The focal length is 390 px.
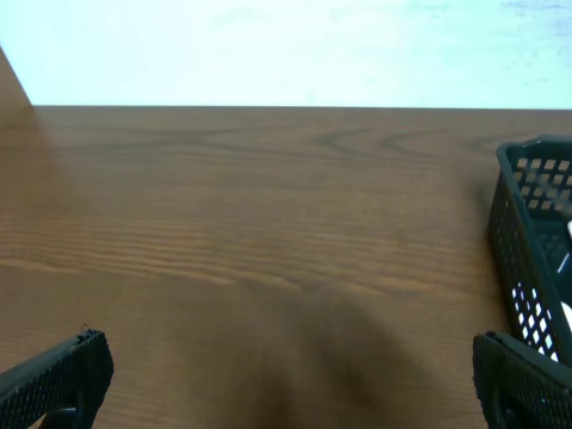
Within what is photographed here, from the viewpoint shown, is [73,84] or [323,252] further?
[73,84]

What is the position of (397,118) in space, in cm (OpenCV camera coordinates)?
(16.3, -14.0, 56.5)

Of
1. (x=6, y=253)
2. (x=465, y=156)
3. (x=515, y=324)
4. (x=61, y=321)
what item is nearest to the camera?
(x=515, y=324)

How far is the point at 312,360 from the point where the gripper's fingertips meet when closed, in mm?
224

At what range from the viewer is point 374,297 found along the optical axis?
0.34 m

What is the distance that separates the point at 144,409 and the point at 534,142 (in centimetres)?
39.5

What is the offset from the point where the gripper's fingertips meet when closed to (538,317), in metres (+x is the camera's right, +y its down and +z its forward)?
(0.172, 0.036, 0.165)

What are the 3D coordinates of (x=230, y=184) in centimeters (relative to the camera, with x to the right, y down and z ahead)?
(-6.8, -3.7, 47.5)

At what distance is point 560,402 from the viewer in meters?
0.07

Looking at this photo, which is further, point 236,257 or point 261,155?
point 261,155

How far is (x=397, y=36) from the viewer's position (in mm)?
513

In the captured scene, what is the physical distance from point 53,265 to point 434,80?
0.53 metres

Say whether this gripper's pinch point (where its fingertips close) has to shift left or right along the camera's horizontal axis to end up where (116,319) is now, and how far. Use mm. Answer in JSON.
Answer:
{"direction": "left", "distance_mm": 149}

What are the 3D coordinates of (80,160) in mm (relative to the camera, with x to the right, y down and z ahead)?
(-285, -75, 535)

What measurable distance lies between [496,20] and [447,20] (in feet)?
0.20

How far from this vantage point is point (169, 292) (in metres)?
0.36

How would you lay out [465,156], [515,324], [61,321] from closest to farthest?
[515,324], [61,321], [465,156]

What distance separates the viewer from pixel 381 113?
22.67 inches

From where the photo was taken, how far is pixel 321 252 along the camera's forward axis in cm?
38.6

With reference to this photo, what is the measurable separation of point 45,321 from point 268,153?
1.033ft

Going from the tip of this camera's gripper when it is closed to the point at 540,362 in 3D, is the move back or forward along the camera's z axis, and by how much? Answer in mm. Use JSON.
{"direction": "back", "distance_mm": 23}

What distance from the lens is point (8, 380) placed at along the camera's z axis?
0.07m

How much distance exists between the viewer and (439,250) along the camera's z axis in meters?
0.38

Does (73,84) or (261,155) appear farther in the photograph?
(73,84)

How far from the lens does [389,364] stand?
0.30 meters

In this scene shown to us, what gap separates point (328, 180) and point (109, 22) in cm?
40.0

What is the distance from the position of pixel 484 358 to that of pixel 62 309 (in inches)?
14.47
